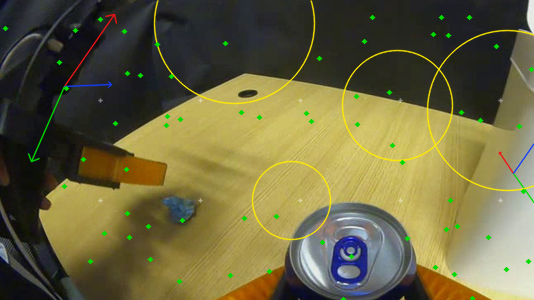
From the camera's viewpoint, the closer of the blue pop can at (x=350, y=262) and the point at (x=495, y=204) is the blue pop can at (x=350, y=262).
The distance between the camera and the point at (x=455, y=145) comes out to 38.5 centimeters.
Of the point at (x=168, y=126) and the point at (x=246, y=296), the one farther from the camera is the point at (x=168, y=126).
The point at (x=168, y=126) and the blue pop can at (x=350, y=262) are 55.3 centimeters apart.
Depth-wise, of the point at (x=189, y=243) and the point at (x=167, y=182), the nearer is the point at (x=189, y=243).
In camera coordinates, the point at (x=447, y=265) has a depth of 20.8 centimeters.
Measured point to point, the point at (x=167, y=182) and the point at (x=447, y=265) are 41.1 centimeters apart.
